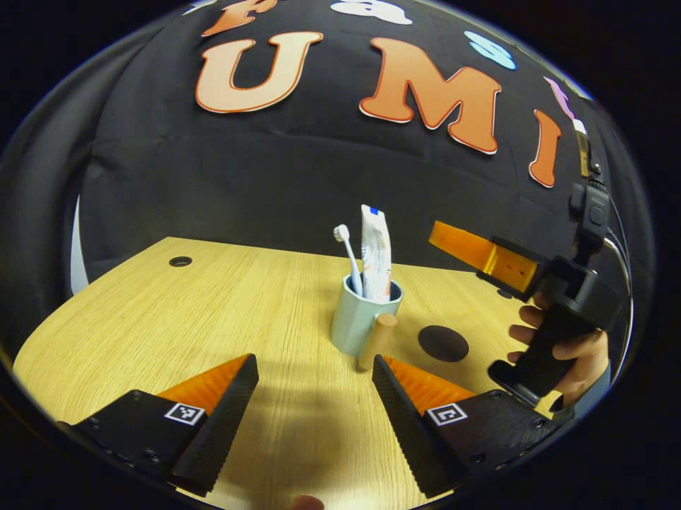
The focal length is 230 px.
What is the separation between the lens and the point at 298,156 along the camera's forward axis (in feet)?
1.52

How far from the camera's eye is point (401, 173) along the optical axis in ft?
1.62

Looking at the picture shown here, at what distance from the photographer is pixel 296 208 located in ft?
1.73

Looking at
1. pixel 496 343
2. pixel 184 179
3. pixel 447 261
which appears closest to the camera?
pixel 496 343

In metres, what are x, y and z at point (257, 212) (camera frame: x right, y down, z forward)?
(-0.201, -0.122, 0.524)

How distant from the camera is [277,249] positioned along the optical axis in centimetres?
58.2

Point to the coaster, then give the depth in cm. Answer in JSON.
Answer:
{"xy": [443, 343], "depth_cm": 32.8}

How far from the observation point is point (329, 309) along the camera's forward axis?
37.9 cm

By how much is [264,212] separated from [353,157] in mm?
261

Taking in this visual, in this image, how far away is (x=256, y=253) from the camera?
1.764ft

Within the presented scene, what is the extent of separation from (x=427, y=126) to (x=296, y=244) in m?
0.48

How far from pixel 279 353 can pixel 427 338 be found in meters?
0.24

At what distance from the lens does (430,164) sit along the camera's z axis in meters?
0.48

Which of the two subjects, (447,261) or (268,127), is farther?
(447,261)

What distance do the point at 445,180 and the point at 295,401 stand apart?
59.2 centimetres

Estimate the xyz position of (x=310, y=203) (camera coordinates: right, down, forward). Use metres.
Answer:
(-0.070, -0.139, 0.523)

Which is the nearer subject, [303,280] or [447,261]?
[303,280]

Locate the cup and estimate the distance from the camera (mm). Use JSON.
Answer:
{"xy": [357, 324], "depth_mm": 266}

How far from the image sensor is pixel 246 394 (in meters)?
0.10

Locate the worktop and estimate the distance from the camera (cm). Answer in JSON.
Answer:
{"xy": [203, 312], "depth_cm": 29.8}
